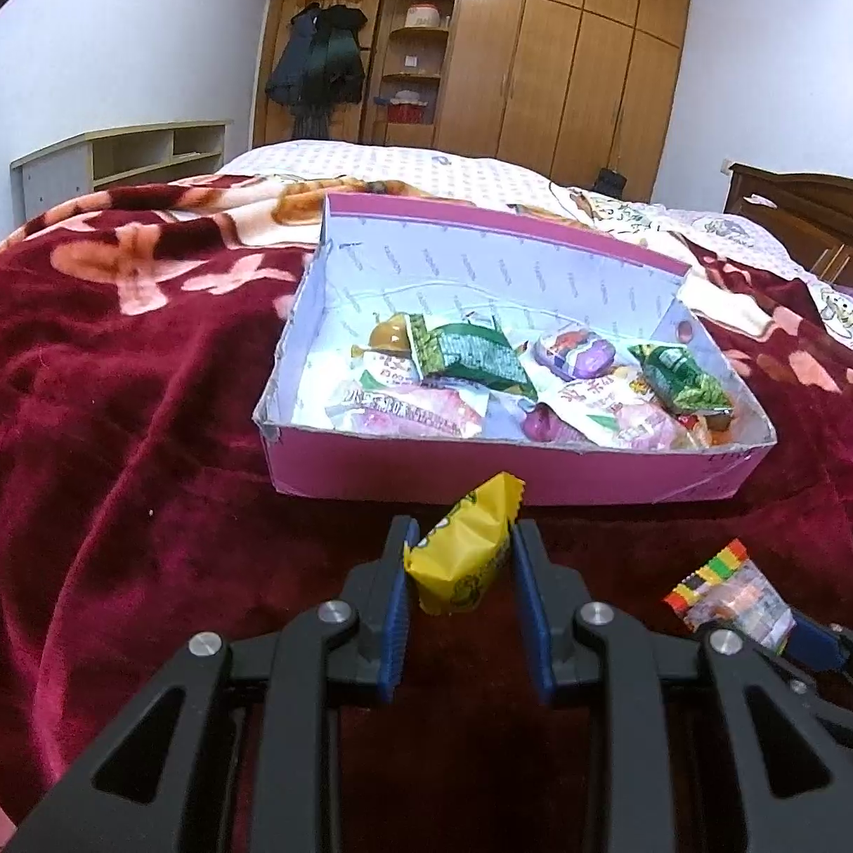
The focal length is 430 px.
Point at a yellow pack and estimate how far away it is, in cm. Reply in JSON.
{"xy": [459, 551], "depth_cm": 10.4}
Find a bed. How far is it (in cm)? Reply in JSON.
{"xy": [90, 376], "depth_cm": 17.8}
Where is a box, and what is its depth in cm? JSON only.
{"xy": [407, 466], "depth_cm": 17.4}
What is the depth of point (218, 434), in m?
0.199
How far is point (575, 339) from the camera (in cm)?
29.7
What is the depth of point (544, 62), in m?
2.053
